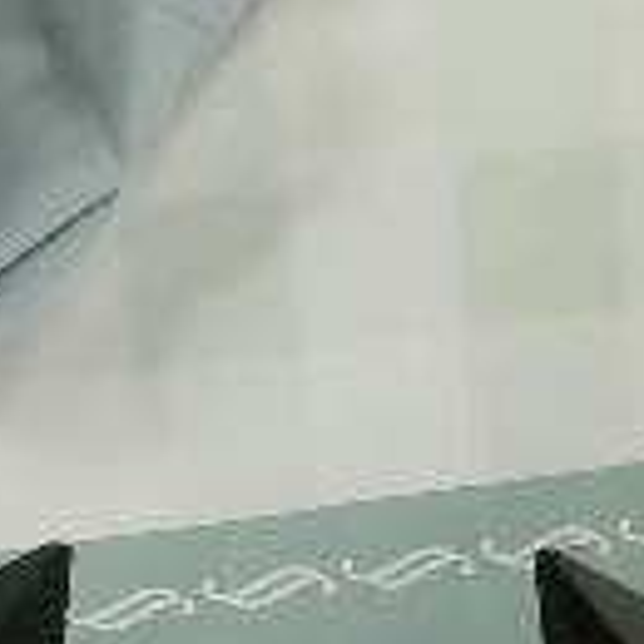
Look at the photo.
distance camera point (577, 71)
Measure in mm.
278

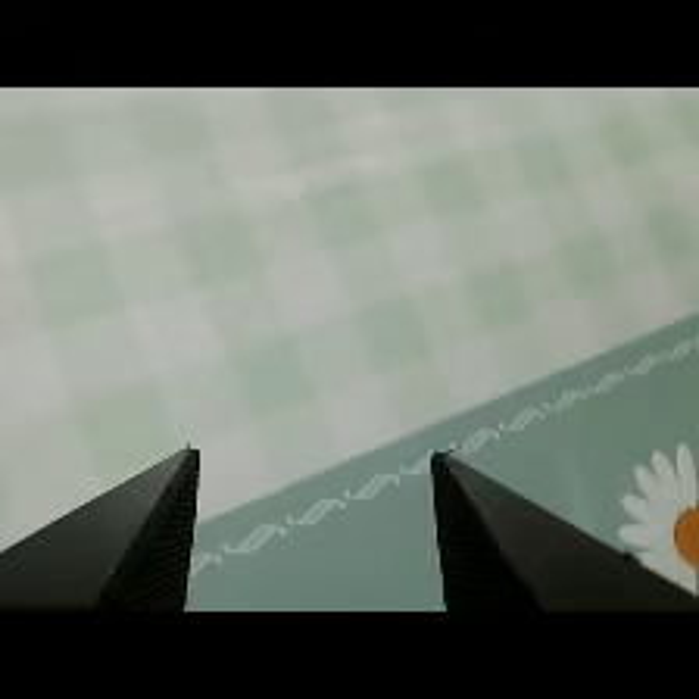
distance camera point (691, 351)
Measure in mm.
496

